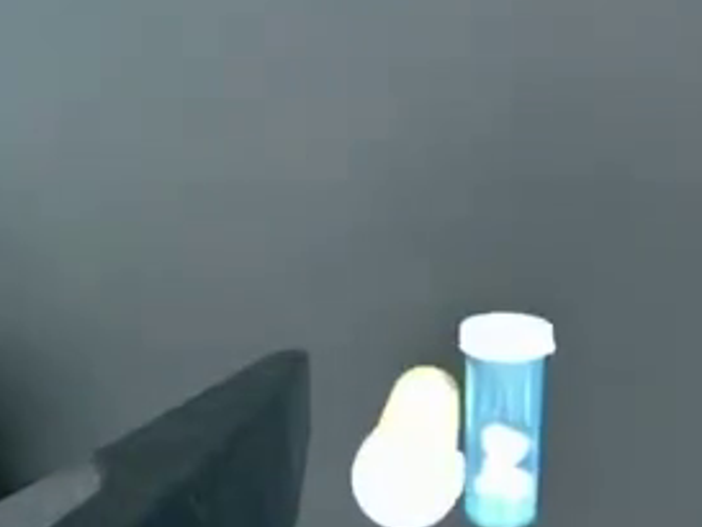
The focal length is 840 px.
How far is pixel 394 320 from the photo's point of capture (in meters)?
0.268

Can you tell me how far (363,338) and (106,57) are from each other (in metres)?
0.117

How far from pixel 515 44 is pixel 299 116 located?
7.0 cm

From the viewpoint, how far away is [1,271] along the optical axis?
282mm

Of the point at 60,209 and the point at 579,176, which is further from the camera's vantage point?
the point at 60,209

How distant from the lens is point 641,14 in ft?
0.787

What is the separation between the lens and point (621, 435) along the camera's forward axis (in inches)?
10.45

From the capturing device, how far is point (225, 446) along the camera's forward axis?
0.259 ft

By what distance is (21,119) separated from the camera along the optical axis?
27.2 centimetres

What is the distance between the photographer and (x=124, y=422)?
287 mm

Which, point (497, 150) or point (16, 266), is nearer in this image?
point (497, 150)

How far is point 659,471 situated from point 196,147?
7.17 inches

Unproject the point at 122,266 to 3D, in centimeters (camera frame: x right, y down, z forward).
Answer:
(-7.1, 0.1, 27.7)

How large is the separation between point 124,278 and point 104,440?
5.5 cm

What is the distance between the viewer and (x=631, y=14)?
0.240 m

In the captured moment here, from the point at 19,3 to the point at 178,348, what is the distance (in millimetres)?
116

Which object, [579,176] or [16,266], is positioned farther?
[16,266]

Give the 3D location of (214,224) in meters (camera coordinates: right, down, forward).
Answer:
(-0.041, -0.012, 0.270)

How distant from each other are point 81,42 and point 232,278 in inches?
3.35

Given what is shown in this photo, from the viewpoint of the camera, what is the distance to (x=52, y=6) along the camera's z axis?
10.40 inches

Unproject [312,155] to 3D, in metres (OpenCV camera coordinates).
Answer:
(-0.011, -0.034, 0.262)
